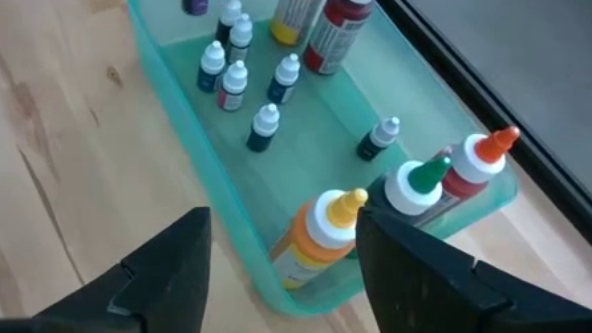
If the gripper needs to retreat from the red bottle seen at <348, 8>, does it go left or right from the camera's viewpoint?
=> left
Counting pixel rows from the top of the image, which of the red bottle seen at <348, 8> or the small bottle seen at <317, 240> has the lower row index?
=> the red bottle
